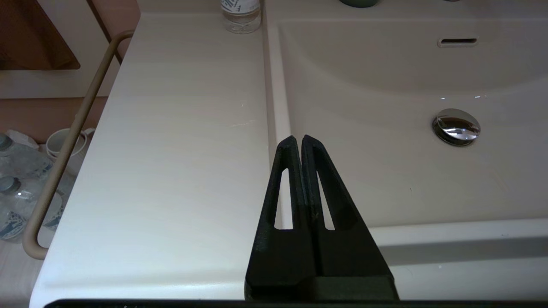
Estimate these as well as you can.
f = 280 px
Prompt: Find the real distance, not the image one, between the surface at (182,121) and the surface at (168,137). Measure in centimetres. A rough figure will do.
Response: about 3 cm

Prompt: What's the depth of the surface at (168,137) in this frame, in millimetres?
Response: about 335 mm

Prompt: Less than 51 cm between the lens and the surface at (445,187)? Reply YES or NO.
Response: YES

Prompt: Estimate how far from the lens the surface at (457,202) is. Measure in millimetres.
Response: about 367 mm

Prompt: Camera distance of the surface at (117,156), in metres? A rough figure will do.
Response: about 0.31 m

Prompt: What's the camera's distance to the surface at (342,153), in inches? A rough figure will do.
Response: about 16 in

